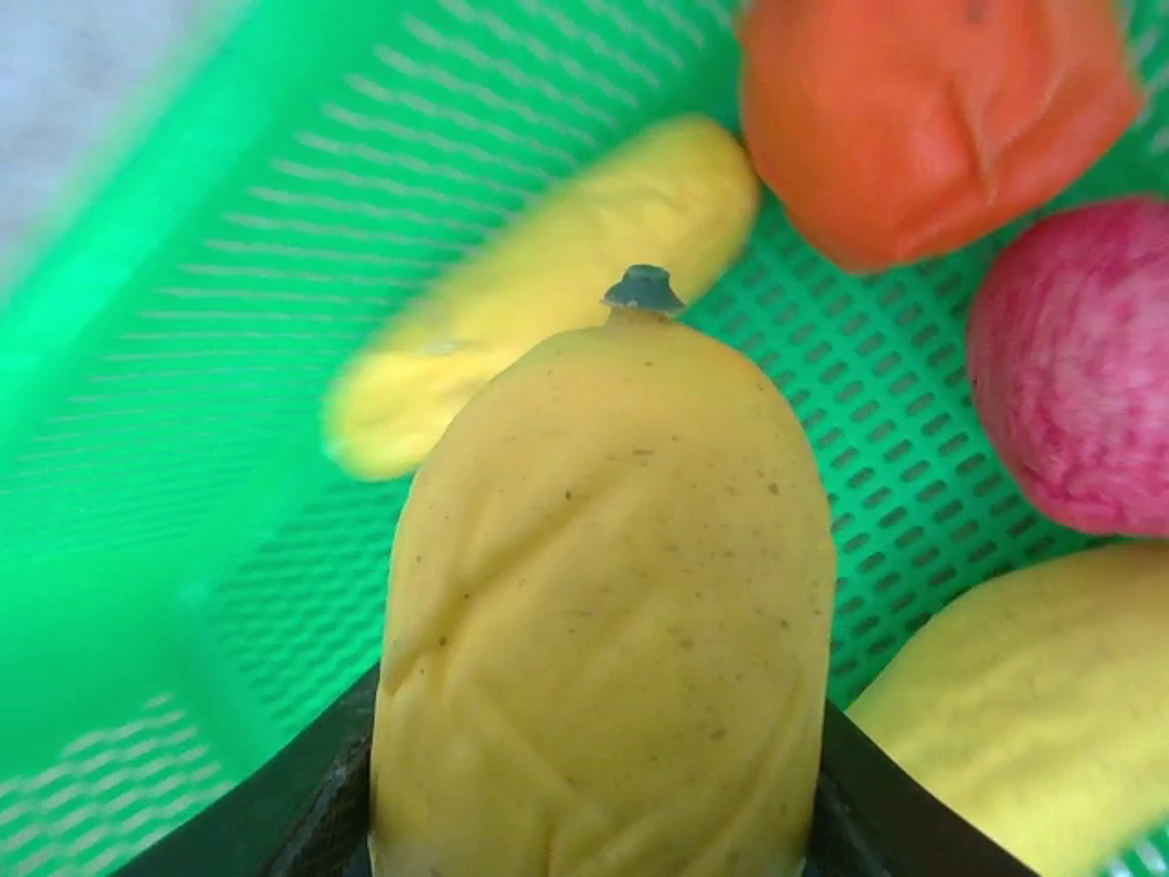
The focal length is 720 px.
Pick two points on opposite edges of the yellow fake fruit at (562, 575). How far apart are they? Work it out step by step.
Actual size ≈ 4.8 cm
Edge pixels: (394, 561), (832, 598)
Size in pixels = √((832 - 394)² + (598 - 561)²) = 440 px
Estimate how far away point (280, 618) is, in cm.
24.4
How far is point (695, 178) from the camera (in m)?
0.162
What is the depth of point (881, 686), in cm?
16.8
